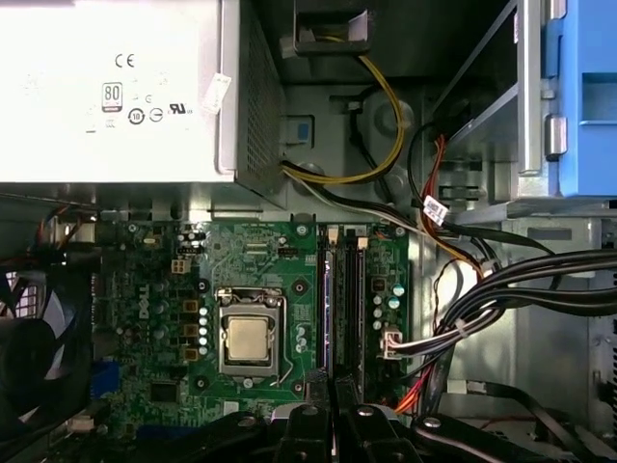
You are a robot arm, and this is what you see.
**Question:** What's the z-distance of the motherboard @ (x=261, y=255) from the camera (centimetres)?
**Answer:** 29.0 centimetres

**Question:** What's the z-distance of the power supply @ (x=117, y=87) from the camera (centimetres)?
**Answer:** 15.2 centimetres

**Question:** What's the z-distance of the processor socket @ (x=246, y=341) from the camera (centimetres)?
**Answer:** 28.3 centimetres

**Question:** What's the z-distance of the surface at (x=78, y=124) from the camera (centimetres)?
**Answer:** 15.3 centimetres

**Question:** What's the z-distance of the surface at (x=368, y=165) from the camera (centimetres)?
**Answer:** 29.4 centimetres

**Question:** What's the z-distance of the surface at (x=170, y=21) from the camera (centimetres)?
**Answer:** 15.0 centimetres

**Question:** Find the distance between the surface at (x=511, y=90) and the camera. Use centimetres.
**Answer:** 15.1 centimetres

